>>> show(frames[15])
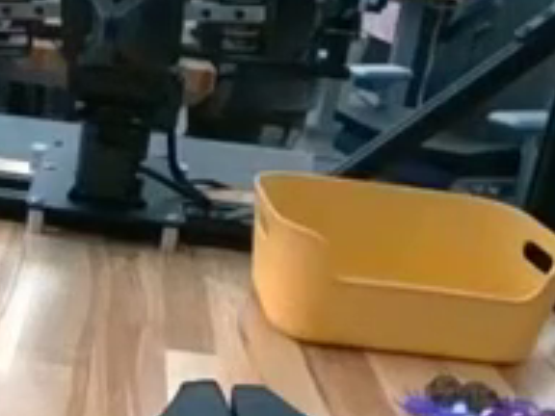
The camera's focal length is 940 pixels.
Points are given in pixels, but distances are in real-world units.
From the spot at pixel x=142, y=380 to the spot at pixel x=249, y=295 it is 172 mm.
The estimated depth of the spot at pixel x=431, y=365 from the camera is 627 mm.
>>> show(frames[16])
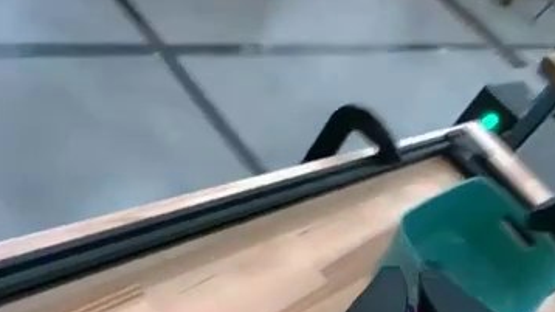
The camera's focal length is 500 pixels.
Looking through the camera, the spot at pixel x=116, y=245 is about 374 mm away.
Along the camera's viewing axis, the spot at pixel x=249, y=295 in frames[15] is 686 mm out.
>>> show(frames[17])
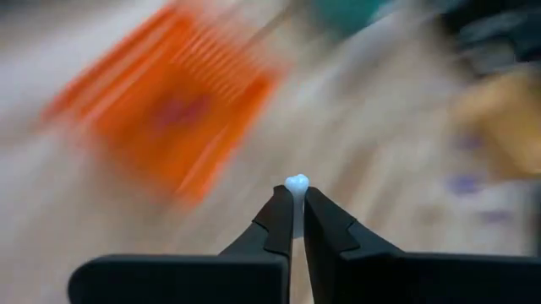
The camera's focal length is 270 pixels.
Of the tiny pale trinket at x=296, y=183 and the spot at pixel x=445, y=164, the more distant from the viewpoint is the spot at pixel x=445, y=164.
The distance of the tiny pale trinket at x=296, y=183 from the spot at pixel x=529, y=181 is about 695 mm.
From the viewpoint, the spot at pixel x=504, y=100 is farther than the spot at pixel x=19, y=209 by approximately 283 mm.
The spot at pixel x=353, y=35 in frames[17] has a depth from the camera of 414 mm.
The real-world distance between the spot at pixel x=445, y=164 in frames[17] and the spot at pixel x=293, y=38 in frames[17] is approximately 311 mm.
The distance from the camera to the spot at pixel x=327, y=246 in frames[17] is 65 mm.
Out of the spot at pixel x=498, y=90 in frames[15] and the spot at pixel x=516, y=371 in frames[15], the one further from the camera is the spot at pixel x=498, y=90 in frames[15].
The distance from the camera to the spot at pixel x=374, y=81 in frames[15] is 3445 mm.
